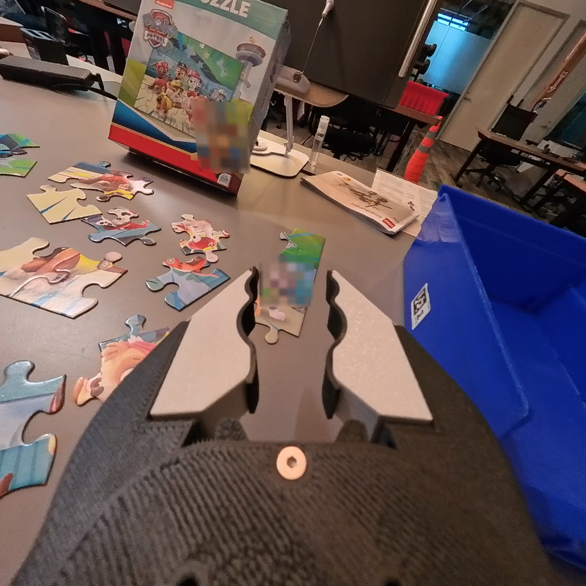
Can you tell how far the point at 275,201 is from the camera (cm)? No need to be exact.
38 cm.
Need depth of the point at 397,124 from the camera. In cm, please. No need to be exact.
152 cm.
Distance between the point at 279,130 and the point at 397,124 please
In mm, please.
2113 mm.
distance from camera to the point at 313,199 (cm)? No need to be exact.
42 cm.
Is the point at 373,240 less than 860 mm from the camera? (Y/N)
Y.
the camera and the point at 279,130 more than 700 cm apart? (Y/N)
N.
